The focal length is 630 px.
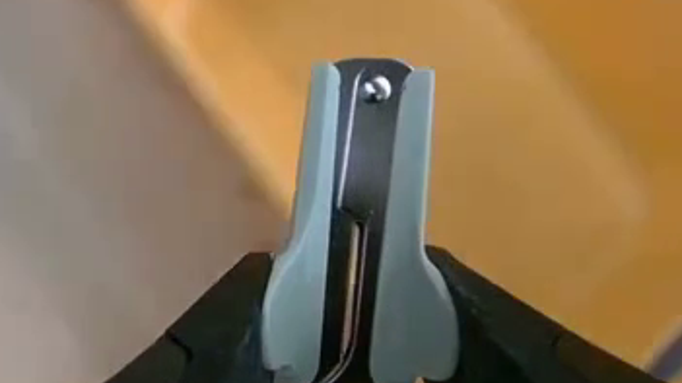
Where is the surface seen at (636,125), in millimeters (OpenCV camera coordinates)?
(107, -24, 236)

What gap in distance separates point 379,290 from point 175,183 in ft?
0.428

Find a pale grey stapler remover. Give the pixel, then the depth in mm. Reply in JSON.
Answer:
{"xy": [352, 238], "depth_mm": 103}

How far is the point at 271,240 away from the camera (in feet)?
0.705

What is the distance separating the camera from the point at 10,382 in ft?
0.616

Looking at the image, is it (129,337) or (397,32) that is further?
(397,32)

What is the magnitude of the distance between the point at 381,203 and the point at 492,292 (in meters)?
0.024

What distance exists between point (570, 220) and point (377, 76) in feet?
0.508

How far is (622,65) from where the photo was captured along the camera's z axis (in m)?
0.226

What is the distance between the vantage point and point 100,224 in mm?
203

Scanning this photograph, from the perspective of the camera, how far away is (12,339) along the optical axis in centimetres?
19.0

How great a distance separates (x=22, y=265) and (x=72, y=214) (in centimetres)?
2.2

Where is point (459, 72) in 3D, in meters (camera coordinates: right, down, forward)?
(0.044, -0.045, 0.240)

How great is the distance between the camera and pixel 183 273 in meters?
0.206

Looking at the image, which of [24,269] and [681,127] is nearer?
[24,269]

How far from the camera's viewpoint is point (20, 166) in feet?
0.662

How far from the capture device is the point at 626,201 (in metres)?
0.242

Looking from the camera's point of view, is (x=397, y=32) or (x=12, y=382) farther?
(x=397, y=32)
